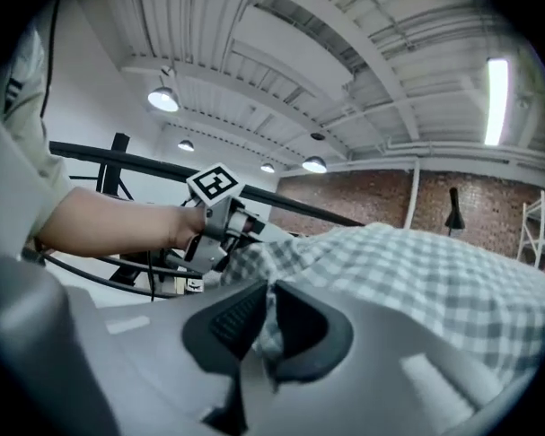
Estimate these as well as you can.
The distance from the camera to the point at (191, 134) is 14.5ft.
The point at (173, 187) is at a depth of 13.9ft.
Depth-wise, of the point at (294, 176) and the point at (296, 222), the nearer is the point at (296, 222).
Comparing how far the point at (219, 208) and the point at (236, 142) are from the camera, the nearer is the point at (219, 208).
A string stretched from the point at (191, 134) to the point at (219, 208) would measure 20.5ft.
The camera depth at the point at (333, 116) is 7.4ft.
In the real scene, the point at (296, 222) and the point at (173, 187) are separated by 15.5ft, point to point.
